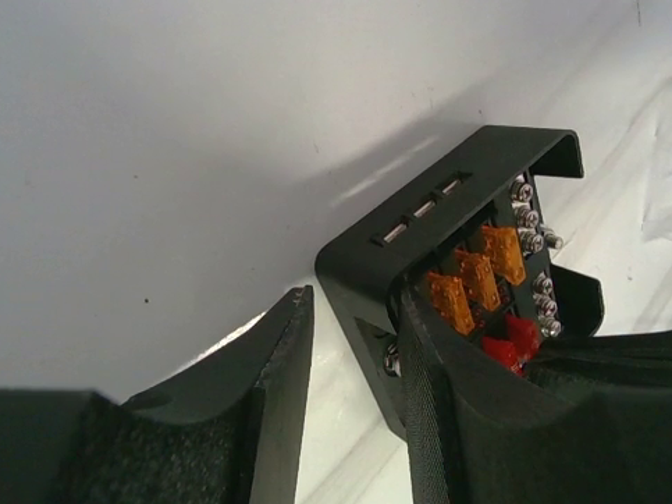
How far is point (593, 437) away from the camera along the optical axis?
0.032 metres

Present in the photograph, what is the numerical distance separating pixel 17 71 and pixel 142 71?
2.4 centimetres

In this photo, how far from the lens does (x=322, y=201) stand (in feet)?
0.511

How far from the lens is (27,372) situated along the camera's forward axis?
0.121 m

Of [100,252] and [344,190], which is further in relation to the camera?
[344,190]

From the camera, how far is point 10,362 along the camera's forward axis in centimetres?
11.9

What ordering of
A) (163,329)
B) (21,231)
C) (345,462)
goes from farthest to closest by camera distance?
(345,462) > (163,329) > (21,231)

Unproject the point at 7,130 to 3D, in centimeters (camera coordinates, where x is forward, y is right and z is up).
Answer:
(10.8, -6.5, 2.4)

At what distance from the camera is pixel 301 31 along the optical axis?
0.139 metres

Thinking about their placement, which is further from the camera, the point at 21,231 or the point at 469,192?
the point at 469,192

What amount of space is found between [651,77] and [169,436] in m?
0.283

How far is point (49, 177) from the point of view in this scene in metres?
0.114

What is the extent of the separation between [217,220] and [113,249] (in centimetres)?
2.6

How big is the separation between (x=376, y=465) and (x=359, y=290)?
3.41 inches

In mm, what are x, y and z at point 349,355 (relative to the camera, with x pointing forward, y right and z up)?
(177, 5, -33)

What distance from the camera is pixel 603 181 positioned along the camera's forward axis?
0.248m

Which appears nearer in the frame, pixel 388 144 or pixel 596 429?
pixel 596 429

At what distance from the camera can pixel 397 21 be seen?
156mm

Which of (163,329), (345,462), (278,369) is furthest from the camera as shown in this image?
(345,462)

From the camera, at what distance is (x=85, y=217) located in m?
0.120

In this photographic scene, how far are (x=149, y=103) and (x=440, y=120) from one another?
0.308 feet

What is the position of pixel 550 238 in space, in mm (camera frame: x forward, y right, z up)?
(184, 74, 5)

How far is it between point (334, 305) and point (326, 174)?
0.039 meters
